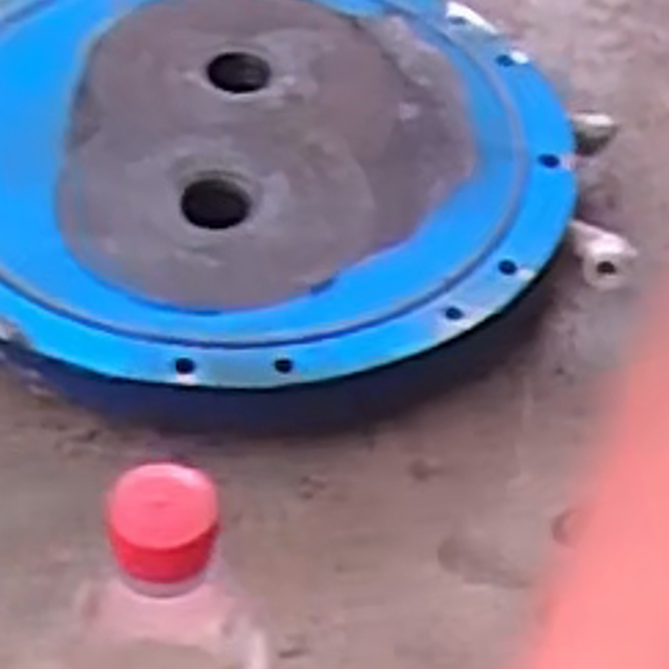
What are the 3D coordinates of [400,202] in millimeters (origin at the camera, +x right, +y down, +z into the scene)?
(35, -69, 850)

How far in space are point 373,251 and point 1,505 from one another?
21.9cm

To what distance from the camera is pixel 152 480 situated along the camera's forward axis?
0.459 metres

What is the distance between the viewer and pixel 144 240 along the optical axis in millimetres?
801

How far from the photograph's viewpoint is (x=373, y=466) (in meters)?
0.781

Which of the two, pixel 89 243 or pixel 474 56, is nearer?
pixel 89 243

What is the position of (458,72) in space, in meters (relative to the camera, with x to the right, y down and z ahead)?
(0.071, -0.151, 0.938)

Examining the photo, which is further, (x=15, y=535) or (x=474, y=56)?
(x=474, y=56)

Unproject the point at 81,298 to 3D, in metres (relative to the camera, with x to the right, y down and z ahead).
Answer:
(-0.121, -0.017, 0.771)

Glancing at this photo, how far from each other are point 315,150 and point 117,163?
0.109 metres

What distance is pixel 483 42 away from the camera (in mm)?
963

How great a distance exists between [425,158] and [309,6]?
15.6 cm

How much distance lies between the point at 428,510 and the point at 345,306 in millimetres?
104

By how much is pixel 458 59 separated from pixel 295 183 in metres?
0.164

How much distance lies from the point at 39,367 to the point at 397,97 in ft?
0.924

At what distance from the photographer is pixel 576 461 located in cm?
78.8

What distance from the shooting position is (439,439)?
0.792 m

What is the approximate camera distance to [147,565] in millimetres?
452

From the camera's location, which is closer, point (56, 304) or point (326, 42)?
point (56, 304)

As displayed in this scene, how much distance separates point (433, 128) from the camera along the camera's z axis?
0.893 m

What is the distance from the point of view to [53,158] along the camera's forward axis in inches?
32.79
